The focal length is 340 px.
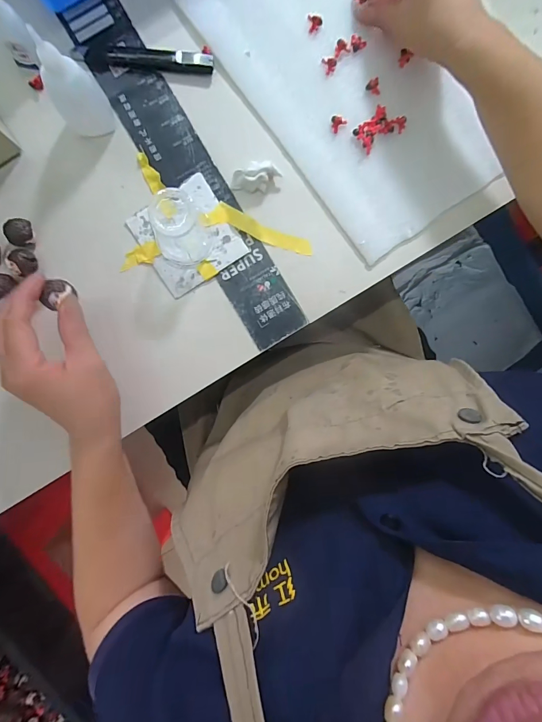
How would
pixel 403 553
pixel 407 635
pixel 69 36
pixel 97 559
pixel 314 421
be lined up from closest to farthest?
1. pixel 407 635
2. pixel 403 553
3. pixel 314 421
4. pixel 97 559
5. pixel 69 36

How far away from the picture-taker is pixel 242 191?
0.347 meters

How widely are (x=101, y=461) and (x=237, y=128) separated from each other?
33.8 centimetres

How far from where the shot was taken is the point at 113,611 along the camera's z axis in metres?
0.303

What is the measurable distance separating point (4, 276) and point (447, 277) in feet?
3.463

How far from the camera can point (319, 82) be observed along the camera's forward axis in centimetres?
34.2

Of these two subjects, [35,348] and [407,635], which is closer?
[407,635]

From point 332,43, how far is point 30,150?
31.7 cm

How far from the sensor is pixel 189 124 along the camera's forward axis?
34.3 centimetres

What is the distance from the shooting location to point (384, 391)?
249 mm

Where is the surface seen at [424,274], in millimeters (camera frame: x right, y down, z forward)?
(450, -254, 1008)

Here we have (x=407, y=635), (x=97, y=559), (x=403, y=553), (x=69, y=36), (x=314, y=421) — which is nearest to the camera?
(x=407, y=635)

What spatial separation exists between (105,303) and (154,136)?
0.174 metres

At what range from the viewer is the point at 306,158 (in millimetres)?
347

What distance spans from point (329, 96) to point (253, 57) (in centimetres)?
8.4

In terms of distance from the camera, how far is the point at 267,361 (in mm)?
461

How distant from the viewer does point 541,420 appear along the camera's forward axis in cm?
19.1

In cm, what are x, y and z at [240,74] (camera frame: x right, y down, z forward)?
(-3.0, -28.4, 34.0)

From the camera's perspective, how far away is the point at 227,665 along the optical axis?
7.09 inches

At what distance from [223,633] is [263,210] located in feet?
1.137

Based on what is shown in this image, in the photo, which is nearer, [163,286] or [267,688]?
[267,688]

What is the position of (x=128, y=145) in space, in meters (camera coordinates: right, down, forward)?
(-0.142, -0.214, 0.341)
